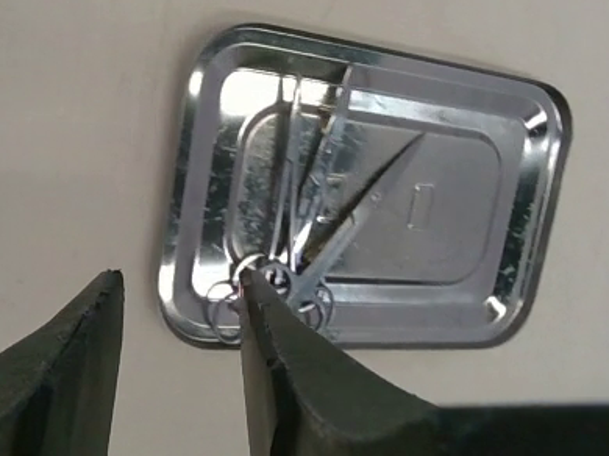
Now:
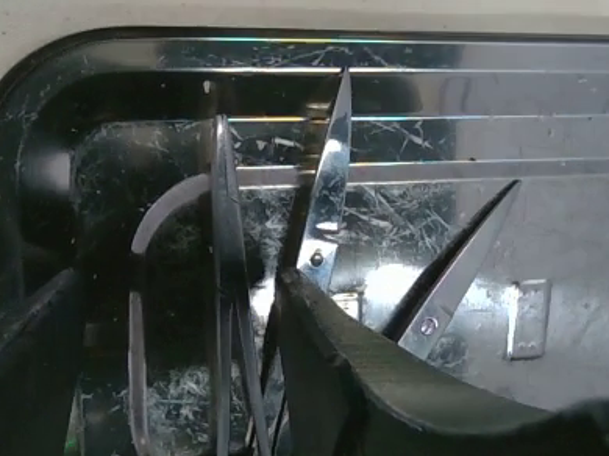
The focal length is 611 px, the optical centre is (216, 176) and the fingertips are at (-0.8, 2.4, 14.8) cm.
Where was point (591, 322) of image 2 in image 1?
[450, 212]
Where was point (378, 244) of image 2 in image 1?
[355, 152]
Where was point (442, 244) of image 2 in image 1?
[384, 158]
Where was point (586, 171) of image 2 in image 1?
[455, 133]
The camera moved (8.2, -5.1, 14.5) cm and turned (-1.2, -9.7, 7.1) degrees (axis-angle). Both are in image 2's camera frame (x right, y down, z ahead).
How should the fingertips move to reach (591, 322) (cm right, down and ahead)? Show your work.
In image 1: (450, 212)
Lens distortion: small
With the camera's turn undone = (450, 212) rotated by (1.2, 9.7, -7.1) degrees = (580, 163)
Parallax in y = 163 - 322 = -159 px
Pixels from centre = 163 - 176 = -13 px
Depth = (focal length * move down - pixels from centre * move ahead) / parallax = (611 * (-5.1) - (-13) * 14.5) / (-159) = (-3116.1 - (-188.5)) / (-159) = -2927.6 / (-159) = 18.4 cm
Right of the camera = (x - centre x) * depth / focal length = (591 - 216) * 18.4 / 611 = 11.3 cm
Down from the camera = (y - centre y) * depth / focal length = (322 - 176) * 18.4 / 611 = 4.4 cm
Offset = (right, down, depth) - fingertips = (11.3, 4.4, 18.4) - (-0.8, 2.4, 14.8) = (12.1, 2.0, 3.6) cm
Between the fingers? no
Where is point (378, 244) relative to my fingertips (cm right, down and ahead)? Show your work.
In image 1: (355, 152)
Lens distortion: small
With the camera's turn undone = (355, 152) rotated by (1.2, 9.7, -7.1) degrees = (464, 113)
Parallax in y = 113 - 244 = -131 px
Pixels from centre = 113 - 176 = -63 px
Depth = (focal length * move down - pixels from centre * move ahead) / parallax = (611 * (-5.1) - (-63) * 14.5) / (-131) = (-3116.1 - (-913.5)) / (-131) = -2202.6 / (-131) = 16.8 cm
Right of the camera = (x - centre x) * depth / focal length = (378 - 216) * 16.8 / 611 = 4.5 cm
Down from the camera = (y - centre y) * depth / focal length = (244 - 176) * 16.8 / 611 = 1.9 cm
Offset = (right, down, depth) - fingertips = (4.5, 1.9, 16.8) - (-0.8, 2.4, 14.8) = (5.3, -0.5, 2.0) cm
Between the fingers? no
